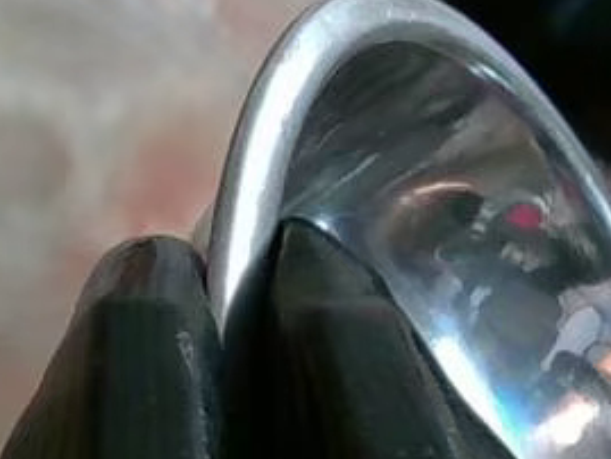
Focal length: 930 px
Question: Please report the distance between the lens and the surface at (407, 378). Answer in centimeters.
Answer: About 7.0cm.

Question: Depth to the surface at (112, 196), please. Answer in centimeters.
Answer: About 33.0cm.

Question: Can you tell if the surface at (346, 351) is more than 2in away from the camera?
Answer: Yes.

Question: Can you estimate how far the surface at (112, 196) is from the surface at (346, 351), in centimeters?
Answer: About 27.0cm.

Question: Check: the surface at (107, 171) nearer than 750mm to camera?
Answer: Yes.

